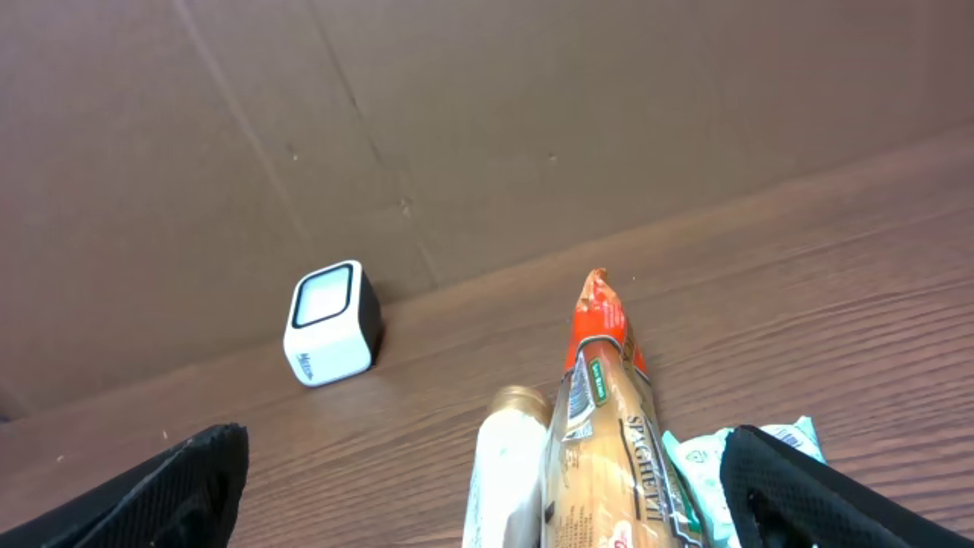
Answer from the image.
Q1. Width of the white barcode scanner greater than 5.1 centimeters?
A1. yep

